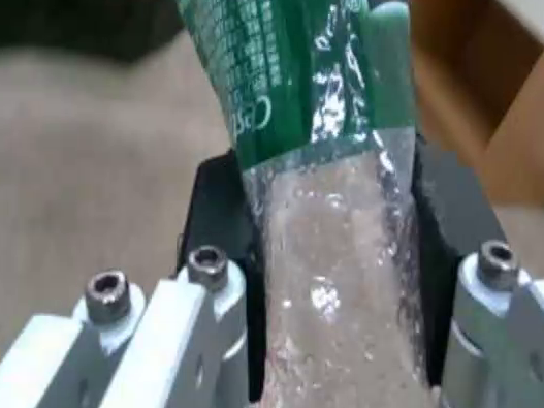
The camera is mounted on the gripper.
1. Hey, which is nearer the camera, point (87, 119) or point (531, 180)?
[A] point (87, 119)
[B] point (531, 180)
[A] point (87, 119)
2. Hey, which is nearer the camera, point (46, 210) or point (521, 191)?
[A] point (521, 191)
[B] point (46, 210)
[B] point (46, 210)
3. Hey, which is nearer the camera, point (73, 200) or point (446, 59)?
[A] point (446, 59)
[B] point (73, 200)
[B] point (73, 200)
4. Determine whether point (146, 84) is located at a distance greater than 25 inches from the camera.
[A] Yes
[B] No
[A] Yes
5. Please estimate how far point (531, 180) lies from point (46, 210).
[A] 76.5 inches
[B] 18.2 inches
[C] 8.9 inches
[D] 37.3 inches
[D] 37.3 inches
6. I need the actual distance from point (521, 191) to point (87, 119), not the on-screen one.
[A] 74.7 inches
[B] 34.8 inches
[B] 34.8 inches
